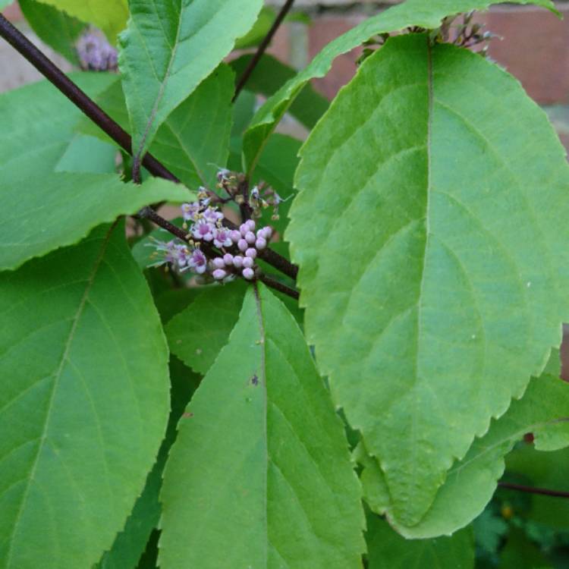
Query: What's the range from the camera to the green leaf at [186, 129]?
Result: Approx. 265 millimetres
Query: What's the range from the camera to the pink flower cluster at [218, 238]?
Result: Approx. 236 millimetres
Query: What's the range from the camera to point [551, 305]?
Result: Approx. 211 millimetres
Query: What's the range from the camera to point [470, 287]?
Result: Approx. 212 millimetres
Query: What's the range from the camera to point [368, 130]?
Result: Approx. 218 millimetres
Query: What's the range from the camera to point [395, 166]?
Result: Approx. 218 millimetres
